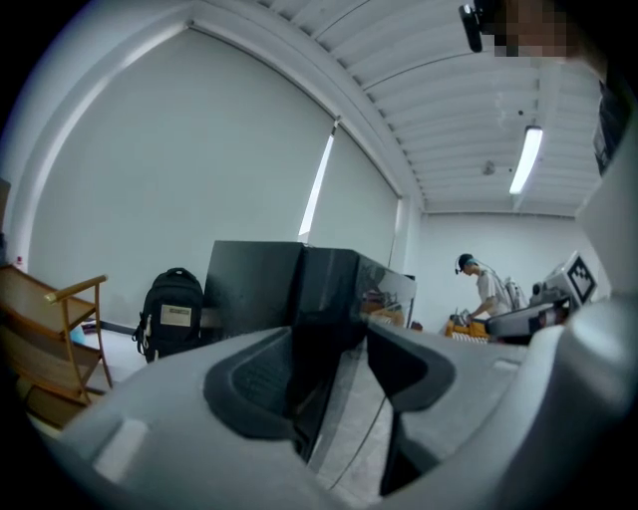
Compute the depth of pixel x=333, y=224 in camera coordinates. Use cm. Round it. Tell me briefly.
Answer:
The distance from the camera to pixel x=333, y=224 is 127 cm.
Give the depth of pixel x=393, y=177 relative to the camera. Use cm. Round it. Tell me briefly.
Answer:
From the viewpoint of this photo, pixel x=393, y=177 is 189 cm away.
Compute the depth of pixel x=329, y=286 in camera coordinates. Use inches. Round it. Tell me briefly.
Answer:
Pixel x=329, y=286 appears at a camera distance of 3 in.
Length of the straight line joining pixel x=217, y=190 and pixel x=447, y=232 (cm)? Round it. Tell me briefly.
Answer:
The actual distance between pixel x=217, y=190 and pixel x=447, y=232 is close to 344 cm.
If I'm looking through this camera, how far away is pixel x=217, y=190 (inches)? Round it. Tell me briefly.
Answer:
Measured from the camera, pixel x=217, y=190 is 27 in away.
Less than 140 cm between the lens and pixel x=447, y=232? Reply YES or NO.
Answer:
NO
